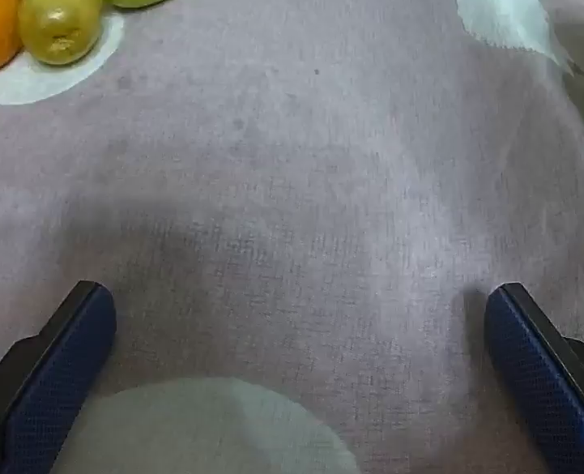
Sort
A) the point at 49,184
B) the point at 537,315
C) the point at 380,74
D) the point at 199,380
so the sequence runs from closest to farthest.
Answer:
the point at 537,315 < the point at 199,380 < the point at 49,184 < the point at 380,74

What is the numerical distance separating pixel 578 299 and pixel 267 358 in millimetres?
79

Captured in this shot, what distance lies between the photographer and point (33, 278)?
0.127 meters

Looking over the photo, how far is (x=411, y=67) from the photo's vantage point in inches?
6.51

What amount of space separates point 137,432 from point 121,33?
0.151 metres

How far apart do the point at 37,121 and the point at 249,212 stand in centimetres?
8.5

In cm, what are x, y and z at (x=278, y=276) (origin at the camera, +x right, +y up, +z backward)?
(-0.4, -1.1, -13.4)

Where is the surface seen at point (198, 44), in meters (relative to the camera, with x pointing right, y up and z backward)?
(-0.037, 0.073, -0.179)

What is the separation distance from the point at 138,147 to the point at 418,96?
94 millimetres

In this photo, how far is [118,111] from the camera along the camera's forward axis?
0.162m

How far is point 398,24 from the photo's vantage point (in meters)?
0.175

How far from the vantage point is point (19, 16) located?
149mm

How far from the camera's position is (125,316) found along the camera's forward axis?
12.5 cm

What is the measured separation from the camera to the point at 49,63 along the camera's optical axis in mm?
156

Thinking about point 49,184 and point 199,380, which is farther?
point 49,184

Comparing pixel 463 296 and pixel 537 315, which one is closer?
pixel 537 315

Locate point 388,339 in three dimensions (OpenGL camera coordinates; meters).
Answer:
(0.024, -0.026, -0.124)

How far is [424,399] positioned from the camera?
112mm

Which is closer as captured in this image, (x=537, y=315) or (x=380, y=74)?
(x=537, y=315)

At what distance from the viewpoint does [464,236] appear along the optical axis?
136 millimetres

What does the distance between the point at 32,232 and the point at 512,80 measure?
0.154m

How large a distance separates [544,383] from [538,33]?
0.424ft

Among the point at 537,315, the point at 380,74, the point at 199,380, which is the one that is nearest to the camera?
the point at 537,315
